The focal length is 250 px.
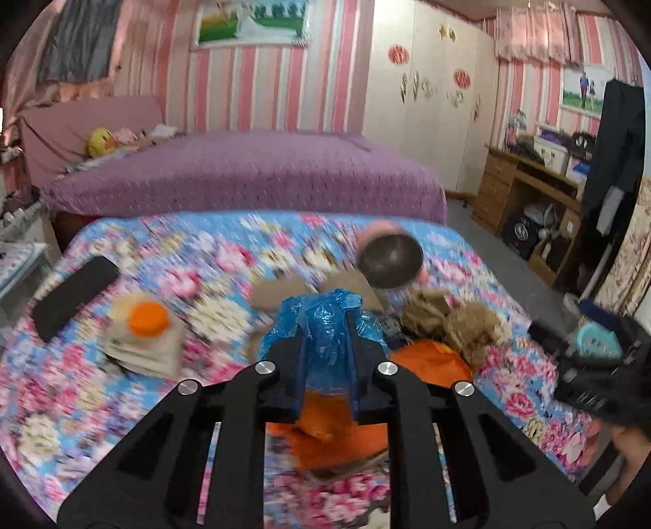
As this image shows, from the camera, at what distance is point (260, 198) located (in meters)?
0.906

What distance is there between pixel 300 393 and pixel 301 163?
0.957m

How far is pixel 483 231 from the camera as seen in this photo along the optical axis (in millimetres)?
1897

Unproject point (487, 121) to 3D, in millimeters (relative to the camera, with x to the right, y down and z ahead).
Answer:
(1846, -1569, 2096)

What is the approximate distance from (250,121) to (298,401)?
2949 mm

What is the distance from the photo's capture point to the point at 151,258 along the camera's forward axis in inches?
11.28

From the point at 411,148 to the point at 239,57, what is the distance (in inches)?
83.38

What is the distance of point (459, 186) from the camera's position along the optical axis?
2.497 metres

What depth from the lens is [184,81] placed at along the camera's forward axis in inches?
77.85

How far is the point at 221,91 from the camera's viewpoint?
2.159 metres

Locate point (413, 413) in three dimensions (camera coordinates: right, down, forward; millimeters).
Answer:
(24, 41, 55)

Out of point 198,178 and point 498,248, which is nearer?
point 198,178

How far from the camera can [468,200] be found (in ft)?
8.409

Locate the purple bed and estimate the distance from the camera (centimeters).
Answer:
[245,174], 86.7 centimeters

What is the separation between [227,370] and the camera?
7.24 inches

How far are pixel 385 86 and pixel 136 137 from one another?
230.2 centimetres

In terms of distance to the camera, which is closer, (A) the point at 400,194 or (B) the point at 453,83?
(A) the point at 400,194

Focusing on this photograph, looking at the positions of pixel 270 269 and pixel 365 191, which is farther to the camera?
pixel 365 191
